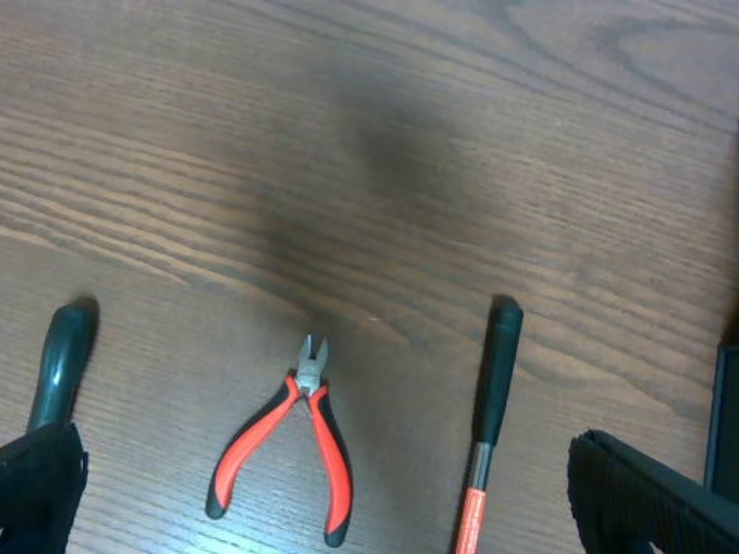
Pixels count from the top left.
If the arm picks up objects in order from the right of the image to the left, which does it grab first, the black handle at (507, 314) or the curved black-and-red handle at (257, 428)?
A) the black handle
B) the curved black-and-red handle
A) the black handle
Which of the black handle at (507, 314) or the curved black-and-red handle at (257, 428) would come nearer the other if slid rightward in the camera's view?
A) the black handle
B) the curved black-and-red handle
B) the curved black-and-red handle
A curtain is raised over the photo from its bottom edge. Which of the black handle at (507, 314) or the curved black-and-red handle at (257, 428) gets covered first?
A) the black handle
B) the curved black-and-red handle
B) the curved black-and-red handle
